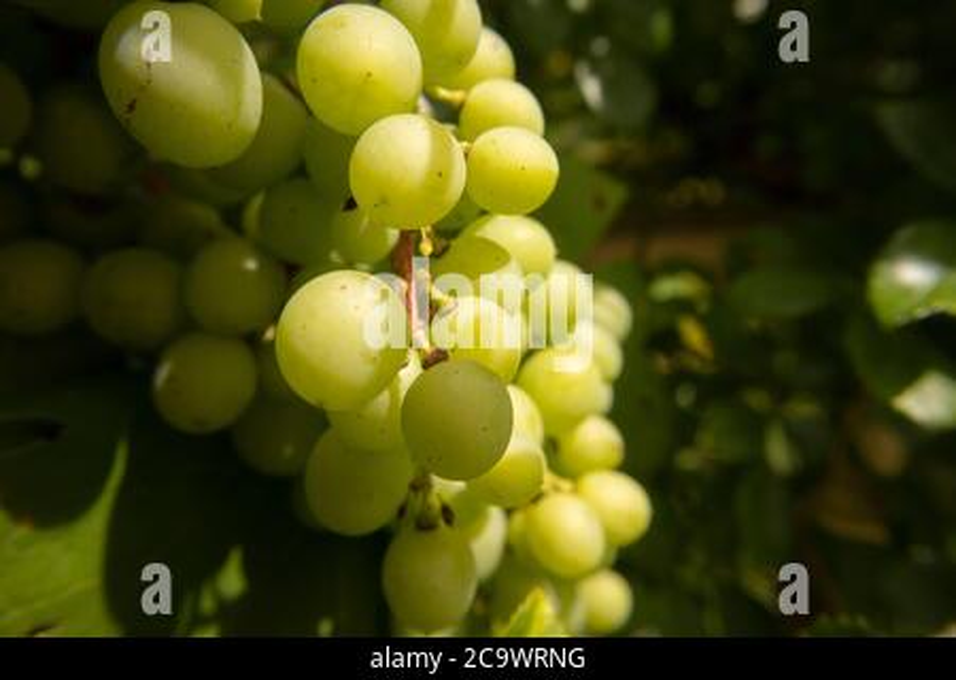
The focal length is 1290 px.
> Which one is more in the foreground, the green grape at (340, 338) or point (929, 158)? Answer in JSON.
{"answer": "green grape at (340, 338)"}
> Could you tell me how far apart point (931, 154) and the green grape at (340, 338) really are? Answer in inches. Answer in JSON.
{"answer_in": 5}
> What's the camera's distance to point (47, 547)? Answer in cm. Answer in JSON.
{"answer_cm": 19}
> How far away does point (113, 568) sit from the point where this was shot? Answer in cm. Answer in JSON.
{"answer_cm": 20}
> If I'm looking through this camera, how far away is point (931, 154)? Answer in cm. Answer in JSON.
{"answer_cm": 24}
